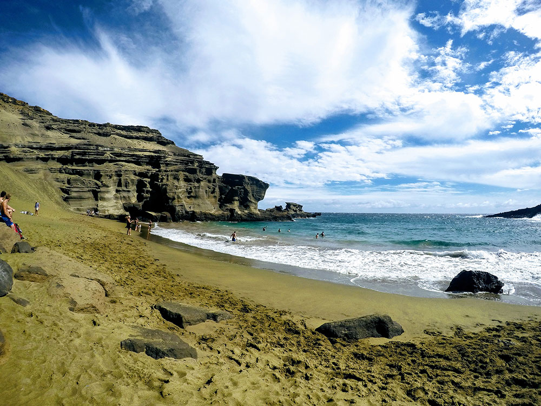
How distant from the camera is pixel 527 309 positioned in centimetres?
868

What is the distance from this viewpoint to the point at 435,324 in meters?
7.30

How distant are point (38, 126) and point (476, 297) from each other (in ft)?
234

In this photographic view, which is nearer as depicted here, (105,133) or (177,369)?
(177,369)

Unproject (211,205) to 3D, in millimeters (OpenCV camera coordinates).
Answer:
(-14181, 583, 63156)

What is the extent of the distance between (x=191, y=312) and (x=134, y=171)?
55618 mm

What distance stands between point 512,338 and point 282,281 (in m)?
7.11

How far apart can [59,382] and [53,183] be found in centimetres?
4862

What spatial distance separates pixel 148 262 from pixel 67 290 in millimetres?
6519

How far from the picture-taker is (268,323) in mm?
6543

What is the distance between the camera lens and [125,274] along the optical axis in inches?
332

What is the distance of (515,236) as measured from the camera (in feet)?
116

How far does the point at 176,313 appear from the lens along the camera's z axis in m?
5.75

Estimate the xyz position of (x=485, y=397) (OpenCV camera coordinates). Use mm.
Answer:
(3318, 2992, 4070)

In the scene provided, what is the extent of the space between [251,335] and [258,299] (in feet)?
9.21

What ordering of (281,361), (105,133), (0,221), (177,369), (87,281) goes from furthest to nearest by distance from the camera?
(105,133) > (0,221) > (87,281) > (281,361) > (177,369)

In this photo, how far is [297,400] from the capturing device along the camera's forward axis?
146 inches

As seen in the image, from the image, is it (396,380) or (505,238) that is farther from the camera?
(505,238)

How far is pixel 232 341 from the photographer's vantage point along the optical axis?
17.5 feet

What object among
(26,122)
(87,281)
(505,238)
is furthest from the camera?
(26,122)

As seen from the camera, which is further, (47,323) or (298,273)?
(298,273)

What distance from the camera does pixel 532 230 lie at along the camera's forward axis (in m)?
46.1

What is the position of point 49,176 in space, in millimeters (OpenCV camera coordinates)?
(-34659, -4200, 41375)
